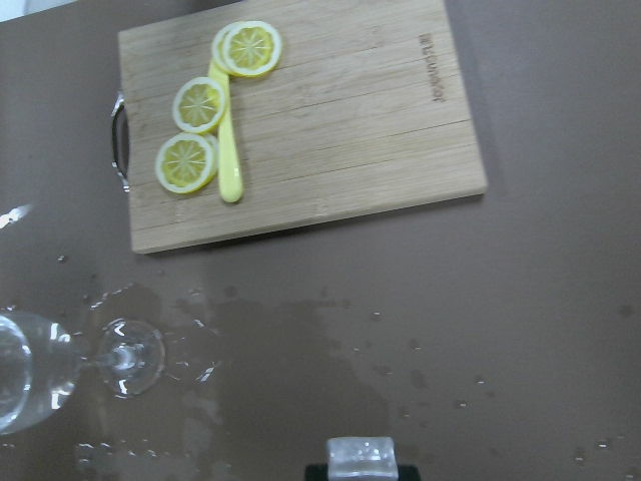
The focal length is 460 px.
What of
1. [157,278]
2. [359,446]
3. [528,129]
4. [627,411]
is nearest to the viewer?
[359,446]

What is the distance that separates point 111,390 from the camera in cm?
43.4

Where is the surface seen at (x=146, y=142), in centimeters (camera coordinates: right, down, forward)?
(-17.3, -9.5, 45.8)

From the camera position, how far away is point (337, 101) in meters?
0.431

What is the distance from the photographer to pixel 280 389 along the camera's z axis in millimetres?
407

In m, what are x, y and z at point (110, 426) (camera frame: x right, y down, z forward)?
(-0.195, 0.173, 0.428)

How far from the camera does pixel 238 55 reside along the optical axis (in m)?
0.446

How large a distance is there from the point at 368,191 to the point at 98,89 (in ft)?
1.046

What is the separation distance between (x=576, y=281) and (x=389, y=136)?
0.654ft

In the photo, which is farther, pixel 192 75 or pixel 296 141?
pixel 192 75

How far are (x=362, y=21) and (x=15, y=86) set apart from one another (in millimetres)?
393

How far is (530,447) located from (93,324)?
0.404 m

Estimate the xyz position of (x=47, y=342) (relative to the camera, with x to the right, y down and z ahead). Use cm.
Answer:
(-17.7, 6.7, 29.8)

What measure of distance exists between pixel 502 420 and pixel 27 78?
0.596 meters

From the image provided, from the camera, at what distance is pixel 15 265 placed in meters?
0.478

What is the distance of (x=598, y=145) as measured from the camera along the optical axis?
0.400 meters

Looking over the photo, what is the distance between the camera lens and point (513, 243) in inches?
15.62

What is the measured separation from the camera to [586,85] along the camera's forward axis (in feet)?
1.348

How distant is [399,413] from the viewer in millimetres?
387

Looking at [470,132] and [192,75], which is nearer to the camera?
[470,132]

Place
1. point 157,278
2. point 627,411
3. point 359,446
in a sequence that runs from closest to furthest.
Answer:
point 359,446 < point 627,411 < point 157,278

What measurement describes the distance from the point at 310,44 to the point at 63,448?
0.448 meters

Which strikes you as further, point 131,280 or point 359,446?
point 131,280
